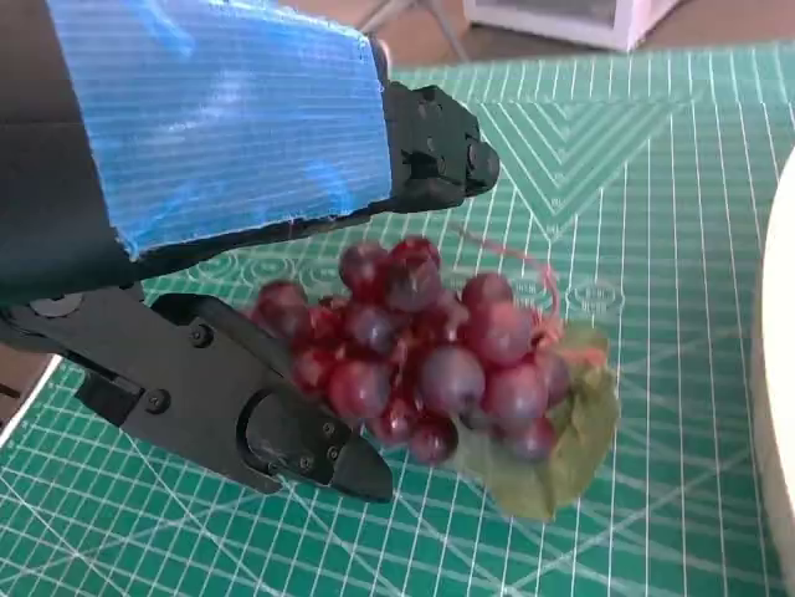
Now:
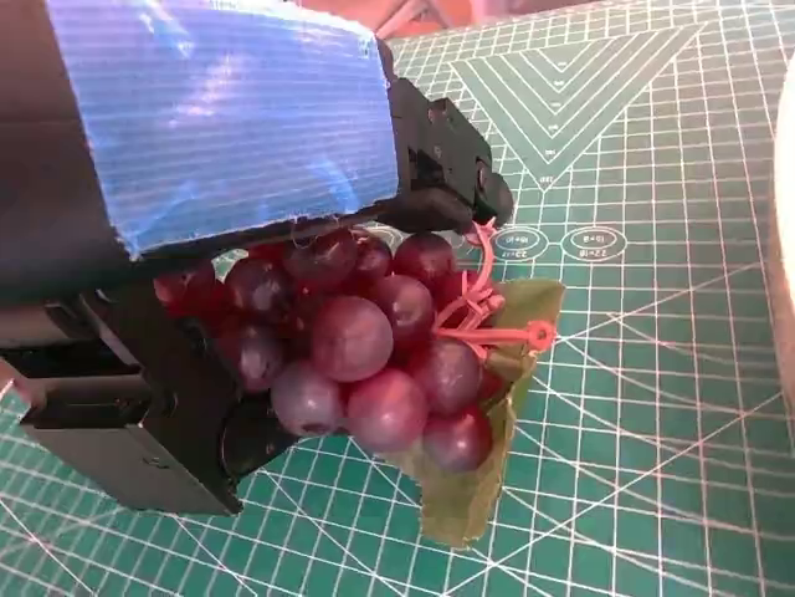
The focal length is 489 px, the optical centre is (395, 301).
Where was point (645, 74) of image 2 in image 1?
[644, 130]
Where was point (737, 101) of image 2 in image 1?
[725, 171]
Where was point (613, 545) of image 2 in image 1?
[608, 576]
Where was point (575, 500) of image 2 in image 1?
[577, 533]
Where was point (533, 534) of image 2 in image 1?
[540, 563]
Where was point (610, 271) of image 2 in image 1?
[609, 325]
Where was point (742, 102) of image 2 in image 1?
[729, 173]
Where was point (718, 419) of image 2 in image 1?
[697, 470]
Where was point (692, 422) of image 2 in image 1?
[676, 470]
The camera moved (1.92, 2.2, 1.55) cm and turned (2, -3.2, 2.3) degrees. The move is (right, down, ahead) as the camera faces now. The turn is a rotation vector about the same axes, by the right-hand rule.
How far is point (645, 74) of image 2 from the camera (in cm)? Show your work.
In image 1: (644, 130)
Lens distortion: small
Without the rotation = (644, 130) rotated by (-2, 3.2, -2.3) degrees = (669, 134)
Shift in y = 134 - 74 = 60 px
Pixels from centre = 134 - 301 = -167 px
Depth = (focal length · move down - pixels from centre · move ahead) / shift = (489 · 2.2 - (-167) · 1.55) / 60 = (1075.8 - (-258.85)) / 60 = 1334.65 / 60 = 22.2 cm
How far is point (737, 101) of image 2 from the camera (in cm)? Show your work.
In image 1: (725, 171)
Lens distortion: small
Without the rotation = (725, 171) rotated by (-2, 3.2, -2.3) degrees = (758, 170)
Shift in y = 170 - 101 = 69 px
Pixels from centre = 170 - 301 = -131 px
Depth = (focal length · move down - pixels from centre · move ahead) / shift = (489 · 2.2 - (-131) · 1.55) / 69 = (1075.8 - (-203.05)) / 69 = 1278.85 / 69 = 18.5 cm
